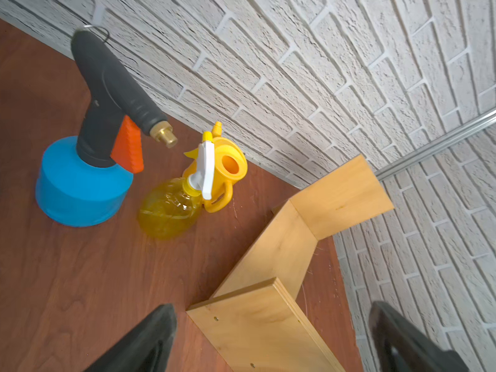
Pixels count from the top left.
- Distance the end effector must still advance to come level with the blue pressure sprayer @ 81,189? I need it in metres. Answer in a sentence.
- Along the gripper's pointing direction, the blue pressure sprayer @ 81,189 lies ahead of the fingertips by 0.161m.
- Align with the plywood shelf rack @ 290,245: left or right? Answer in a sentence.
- In this image, the plywood shelf rack @ 290,245 sits on the gripper's right.
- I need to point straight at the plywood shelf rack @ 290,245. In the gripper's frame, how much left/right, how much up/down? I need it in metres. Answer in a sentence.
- To line the gripper up with the plywood shelf rack @ 290,245 in its own frame, it should move 0.041m to the right and 0.262m down.
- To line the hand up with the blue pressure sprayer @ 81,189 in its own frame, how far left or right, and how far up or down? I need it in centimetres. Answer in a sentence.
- The in-plane displacement from the gripper axis to the blue pressure sprayer @ 81,189 amounts to 23.0cm to the left and 2.2cm down.
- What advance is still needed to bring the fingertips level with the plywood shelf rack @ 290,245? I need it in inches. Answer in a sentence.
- For the fingertips to be even with the plywood shelf rack @ 290,245, the arm must advance 13.7in.
